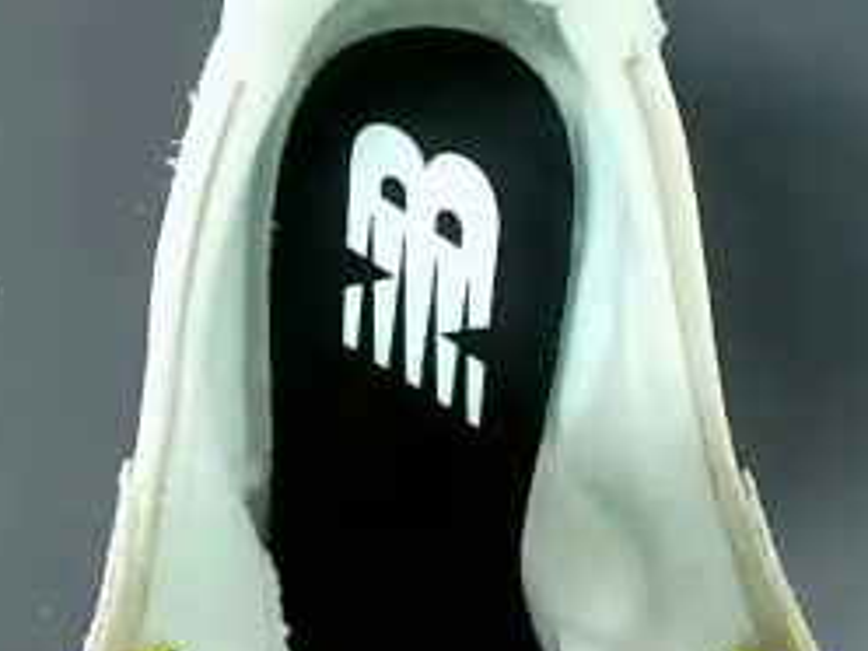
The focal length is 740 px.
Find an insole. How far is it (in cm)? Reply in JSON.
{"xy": [425, 190], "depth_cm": 13.6}
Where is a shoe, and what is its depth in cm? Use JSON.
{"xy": [439, 537], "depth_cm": 16.0}
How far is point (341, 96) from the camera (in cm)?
13.0
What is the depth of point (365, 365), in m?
0.148
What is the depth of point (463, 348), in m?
0.148
